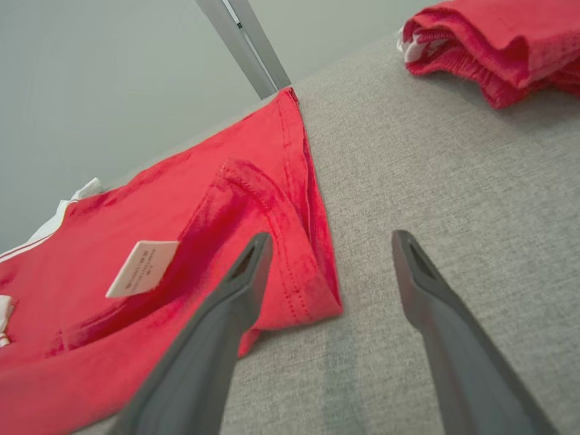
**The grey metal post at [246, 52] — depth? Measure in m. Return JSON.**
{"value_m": 0.575}

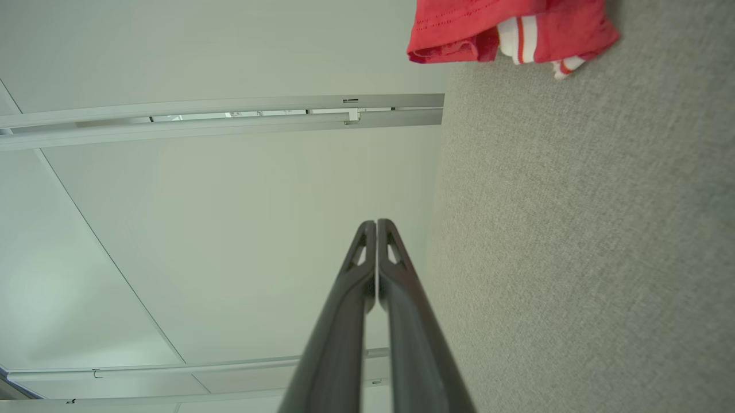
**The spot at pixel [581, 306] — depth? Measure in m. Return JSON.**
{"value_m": 0.155}

